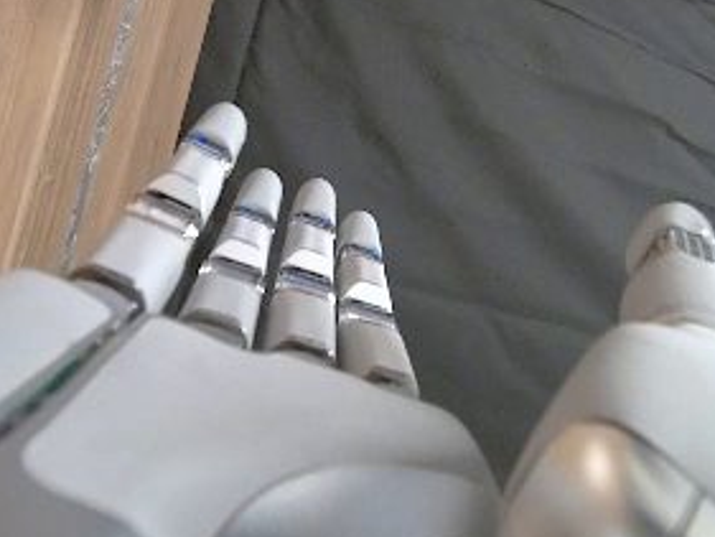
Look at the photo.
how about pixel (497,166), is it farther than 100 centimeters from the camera no
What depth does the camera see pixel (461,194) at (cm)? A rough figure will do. 71 centimeters
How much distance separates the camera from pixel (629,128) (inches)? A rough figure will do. 30 inches
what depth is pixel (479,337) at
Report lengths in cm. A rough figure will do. 74 centimeters
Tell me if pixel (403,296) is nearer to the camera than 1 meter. yes
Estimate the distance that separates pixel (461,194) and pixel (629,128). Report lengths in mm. 261 millimeters
